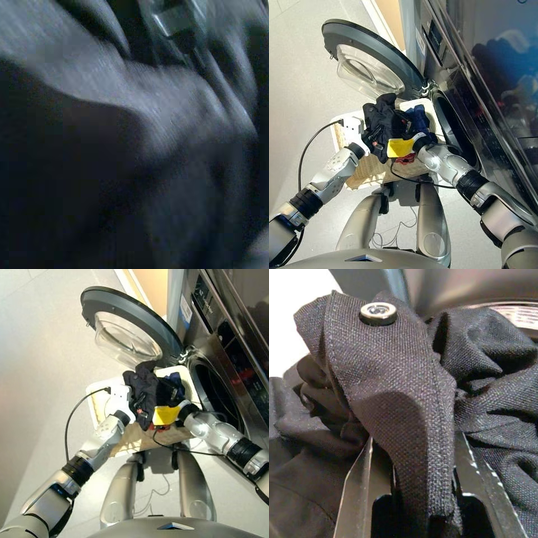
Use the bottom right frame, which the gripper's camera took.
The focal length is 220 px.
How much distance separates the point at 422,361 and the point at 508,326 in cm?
6.5

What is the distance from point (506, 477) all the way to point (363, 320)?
9.1 centimetres

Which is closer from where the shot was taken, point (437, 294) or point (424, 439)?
point (424, 439)

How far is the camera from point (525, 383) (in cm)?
10.3

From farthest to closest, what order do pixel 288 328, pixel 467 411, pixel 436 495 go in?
pixel 288 328 > pixel 467 411 > pixel 436 495

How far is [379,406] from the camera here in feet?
0.260

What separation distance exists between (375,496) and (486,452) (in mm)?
60

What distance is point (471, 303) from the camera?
9.60 inches

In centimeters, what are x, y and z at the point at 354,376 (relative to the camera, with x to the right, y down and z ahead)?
(-2.0, -1.1, 8.7)

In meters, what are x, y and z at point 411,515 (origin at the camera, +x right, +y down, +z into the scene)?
(0.003, 0.037, 0.072)

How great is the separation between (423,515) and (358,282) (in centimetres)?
20.8

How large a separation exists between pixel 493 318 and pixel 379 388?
79 mm

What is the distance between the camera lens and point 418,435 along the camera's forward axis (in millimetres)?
73

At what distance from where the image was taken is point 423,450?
72 millimetres

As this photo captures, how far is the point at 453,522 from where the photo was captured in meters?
0.070

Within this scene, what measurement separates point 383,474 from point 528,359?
9.1cm

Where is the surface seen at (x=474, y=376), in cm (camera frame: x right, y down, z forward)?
(3.6, -1.4, 11.3)

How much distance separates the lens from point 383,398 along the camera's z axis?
79mm

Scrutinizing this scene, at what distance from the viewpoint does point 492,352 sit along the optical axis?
0.374 feet

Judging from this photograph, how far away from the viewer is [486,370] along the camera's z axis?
11.0 cm

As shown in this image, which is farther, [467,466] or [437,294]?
[437,294]

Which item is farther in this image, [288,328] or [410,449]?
[288,328]

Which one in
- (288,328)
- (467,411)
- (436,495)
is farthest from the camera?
(288,328)
